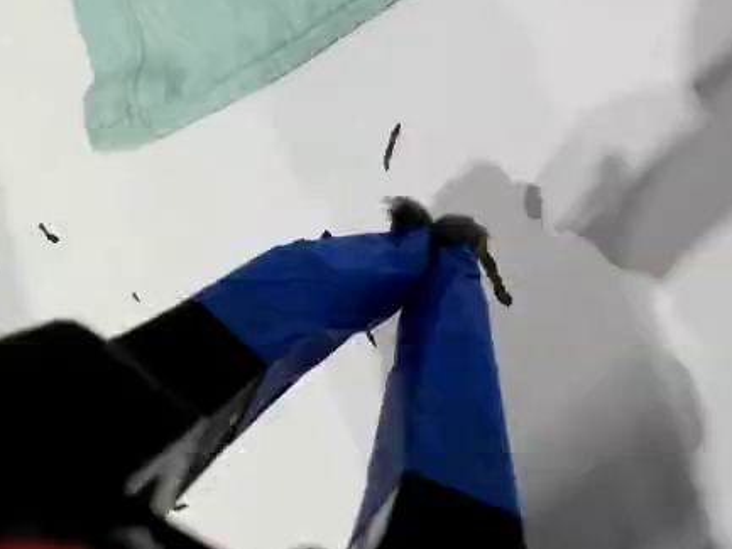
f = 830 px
Prompt: pixel (393, 46) further than 100mm from cam
Response: Yes

Prompt: How far off is pixel (247, 21) from whoever took this picture?
Response: Approximately 234mm

Prompt: Judging by depth only, is pixel (548, 456) nearer to the viewer than pixel (313, 531)?
Response: Yes

Prompt: Please compute the straight-line distance between pixel (313, 531) and pixel (247, 21).
Response: Approximately 145mm

Prompt: Identify the one closer to the camera: pixel (546, 342) or pixel (313, 103).
Response: Pixel (546, 342)

Prompt: Pixel (592, 500) is how far from the camera?
Response: Approximately 187mm

